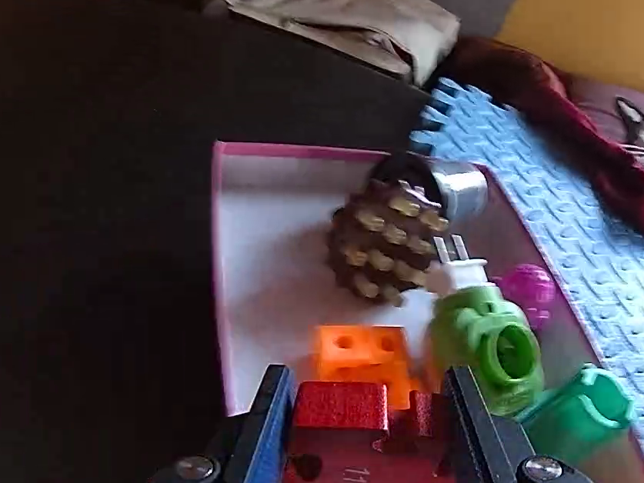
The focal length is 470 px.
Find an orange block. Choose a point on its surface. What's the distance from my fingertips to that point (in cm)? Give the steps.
Where the fingertips would meet: at (364, 375), depth ~ 13.1 cm
Orange block: at (345, 352), depth ~ 19.9 cm
Forward = object depth - fingertip depth = 19.9 - 13.1 = 6.8 cm
Right of the fingertips ~ -0.8 cm
Down from the fingertips ~ 0.8 cm
Distance = sqrt(forward**2 + right**2 + down**2) = sqrt(6.8**2 + (-0.8)**2 + 0.8**2) = 6.9 cm
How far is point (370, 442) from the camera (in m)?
0.100
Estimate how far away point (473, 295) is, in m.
0.207
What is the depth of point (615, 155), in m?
0.432
